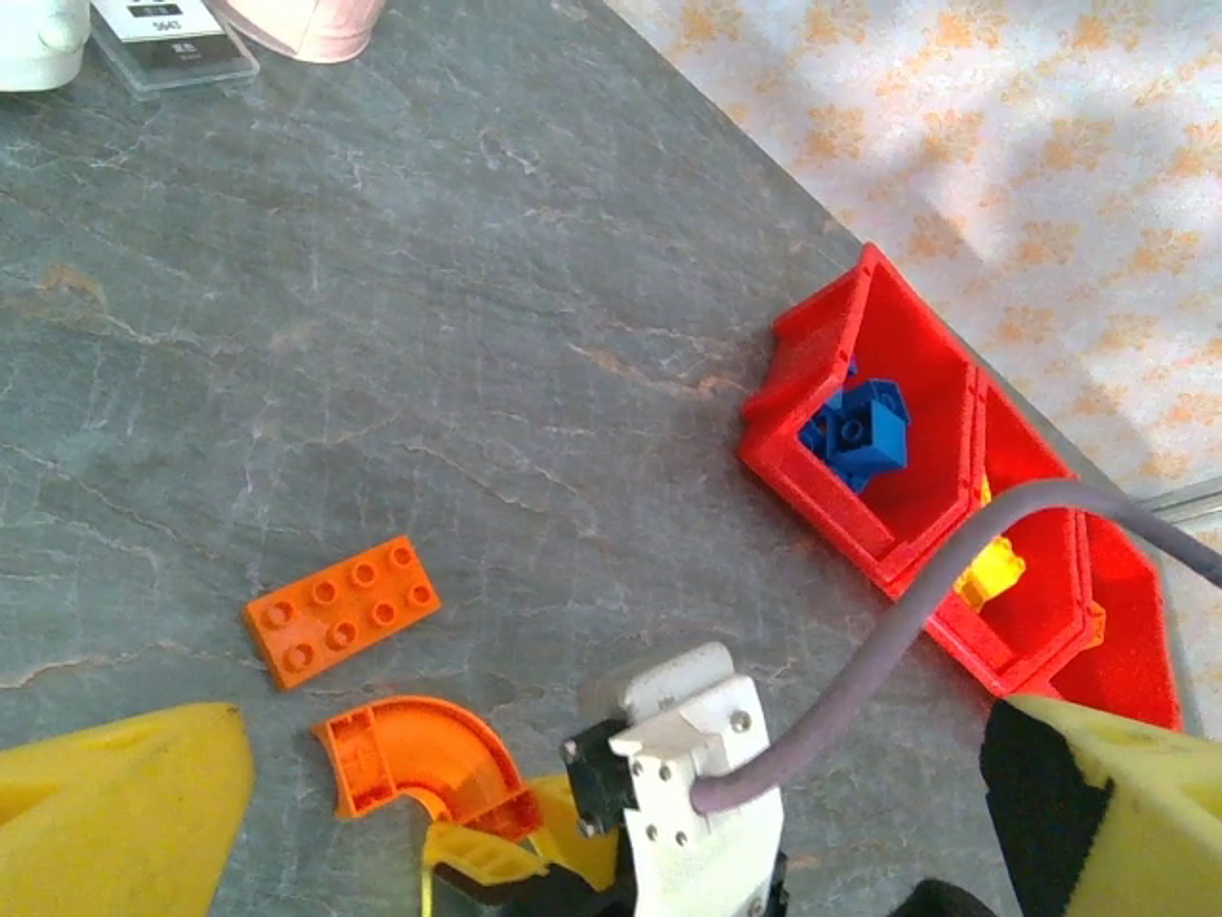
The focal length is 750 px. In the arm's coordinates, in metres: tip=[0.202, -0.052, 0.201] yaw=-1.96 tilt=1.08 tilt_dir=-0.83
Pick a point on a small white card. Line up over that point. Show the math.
Small white card: at (168, 39)
Spot straight below the gripper: (231, 801)
Gap right in the image ~ -0.087 m
Gap up in the image ~ 0.285 m
Image right, in the arm's axes = (cos(yaw), sin(yaw)) = (cos(-1.96), sin(-1.96)) = (-0.379, -0.925)
Image up, in the arm's axes = (-sin(yaw), cos(yaw)) = (0.925, -0.379)
Move = gap right * image right + gap up * image up = -0.087 * (-0.379, -0.925) + 0.285 * (0.925, -0.379) = (0.297, -0.028) m
New position = tip + move = (0.202, -0.052) + (0.297, -0.028) = (0.499, -0.080) m
Distance to move = sqrt(0.297**2 + (-0.028)**2) = 0.298 m
Lined up already (within 0.02 m)? 0.298 >= 0.02, so no
